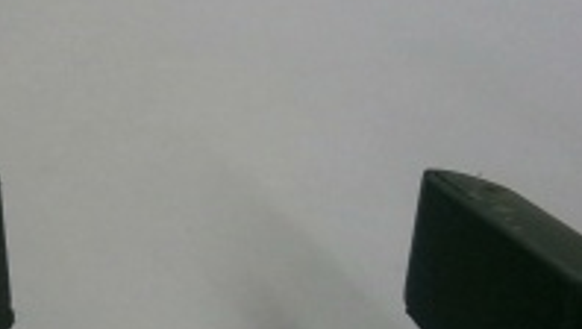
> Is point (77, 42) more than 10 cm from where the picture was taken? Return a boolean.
true
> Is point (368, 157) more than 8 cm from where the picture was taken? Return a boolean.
true
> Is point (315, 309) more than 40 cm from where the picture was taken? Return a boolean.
false
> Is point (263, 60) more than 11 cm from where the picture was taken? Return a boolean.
true
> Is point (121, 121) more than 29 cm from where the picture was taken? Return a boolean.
false
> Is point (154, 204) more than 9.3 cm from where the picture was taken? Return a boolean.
true
